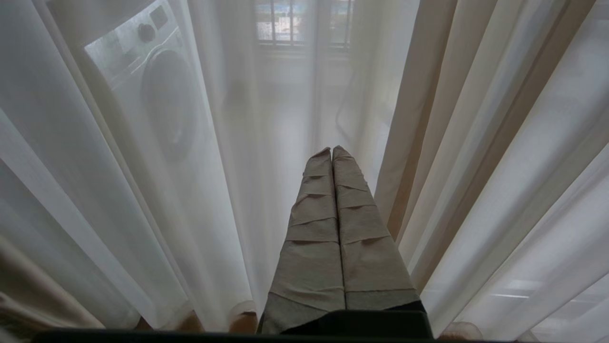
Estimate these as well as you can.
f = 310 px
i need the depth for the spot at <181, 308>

1079 mm

